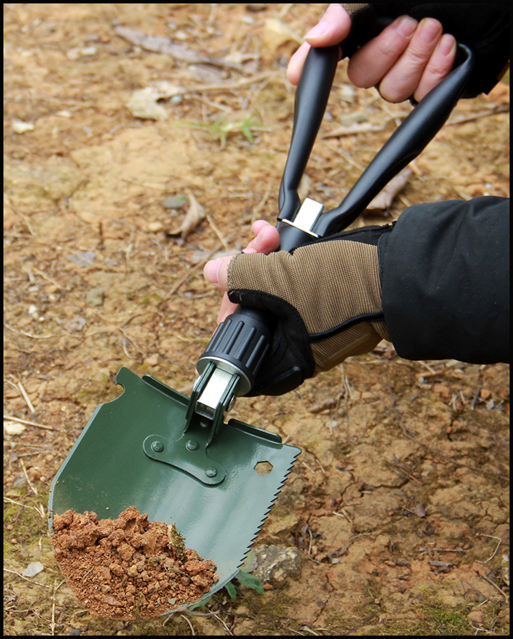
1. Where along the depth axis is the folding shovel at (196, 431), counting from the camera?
61.6 cm.
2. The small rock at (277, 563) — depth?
62.5 cm.
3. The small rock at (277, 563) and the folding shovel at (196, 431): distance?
10.6 cm.
